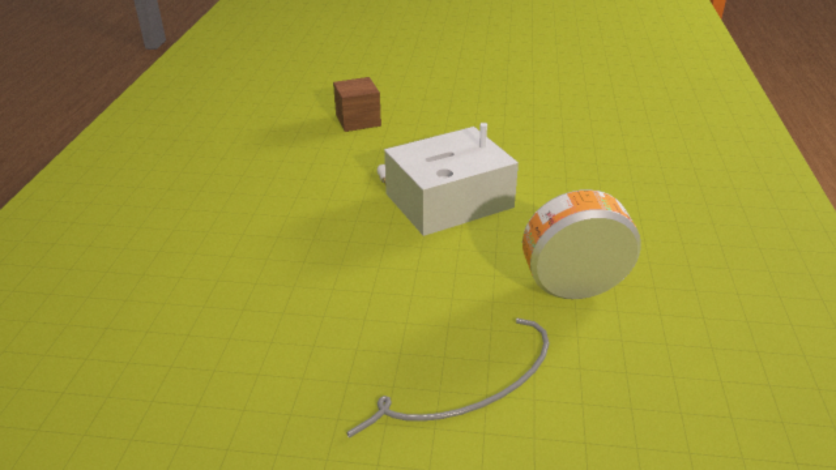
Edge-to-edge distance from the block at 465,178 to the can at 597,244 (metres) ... 0.089 m
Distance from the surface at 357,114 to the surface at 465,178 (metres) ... 0.211 m
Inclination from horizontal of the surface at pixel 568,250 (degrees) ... 90°
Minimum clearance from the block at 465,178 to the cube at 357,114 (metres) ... 0.127 m
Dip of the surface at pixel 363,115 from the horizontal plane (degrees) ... 90°
